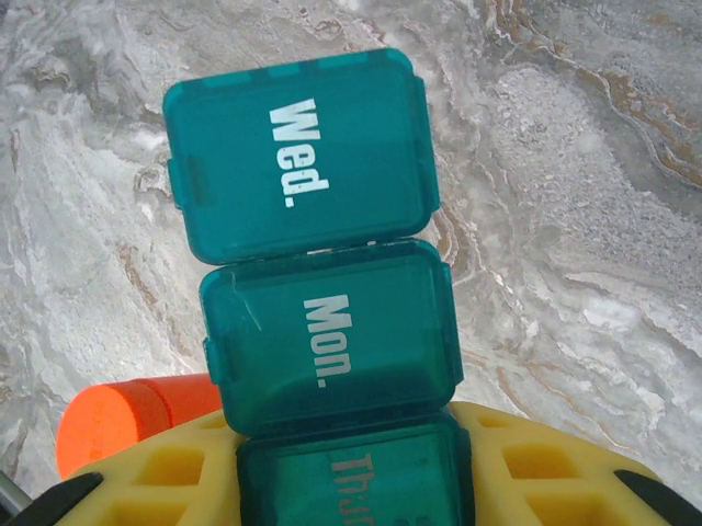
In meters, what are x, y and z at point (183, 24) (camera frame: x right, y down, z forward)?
(-0.147, -0.209, 0.370)

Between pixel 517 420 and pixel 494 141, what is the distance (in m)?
0.205

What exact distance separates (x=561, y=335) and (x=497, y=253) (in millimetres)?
54

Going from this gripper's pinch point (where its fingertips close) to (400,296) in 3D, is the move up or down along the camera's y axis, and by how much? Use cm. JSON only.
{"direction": "up", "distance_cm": 3.0}

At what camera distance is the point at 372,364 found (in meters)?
0.068

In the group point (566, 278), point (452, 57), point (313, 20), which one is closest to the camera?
point (566, 278)

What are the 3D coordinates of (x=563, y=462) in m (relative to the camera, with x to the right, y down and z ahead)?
(0.034, 0.032, 0.068)

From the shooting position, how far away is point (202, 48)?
0.356m

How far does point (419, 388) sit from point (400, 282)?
0.018 metres

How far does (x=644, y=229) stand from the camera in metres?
0.214

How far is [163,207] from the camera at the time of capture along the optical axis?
1.123 ft

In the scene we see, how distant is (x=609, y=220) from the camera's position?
221 millimetres

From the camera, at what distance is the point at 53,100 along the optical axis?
424 millimetres

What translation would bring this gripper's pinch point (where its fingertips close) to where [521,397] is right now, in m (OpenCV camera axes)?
(0.087, 0.035, 0.129)

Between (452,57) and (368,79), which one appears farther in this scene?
(452,57)

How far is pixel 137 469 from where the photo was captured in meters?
0.065

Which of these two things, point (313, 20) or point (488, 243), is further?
point (313, 20)

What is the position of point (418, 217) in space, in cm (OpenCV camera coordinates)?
(1.0, -0.7, 6.5)

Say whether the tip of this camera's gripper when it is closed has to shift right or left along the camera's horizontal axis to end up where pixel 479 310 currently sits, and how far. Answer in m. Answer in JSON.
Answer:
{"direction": "right", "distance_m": 0.070}

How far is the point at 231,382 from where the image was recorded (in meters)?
0.069

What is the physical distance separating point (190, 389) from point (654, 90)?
0.285m

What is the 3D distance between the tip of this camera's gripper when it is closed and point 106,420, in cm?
14.5

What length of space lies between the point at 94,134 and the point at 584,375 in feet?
1.418

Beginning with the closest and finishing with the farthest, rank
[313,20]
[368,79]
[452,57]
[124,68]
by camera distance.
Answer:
[368,79], [452,57], [313,20], [124,68]

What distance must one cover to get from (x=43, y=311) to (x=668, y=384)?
0.459 m

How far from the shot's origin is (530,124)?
244mm

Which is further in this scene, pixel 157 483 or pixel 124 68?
pixel 124 68
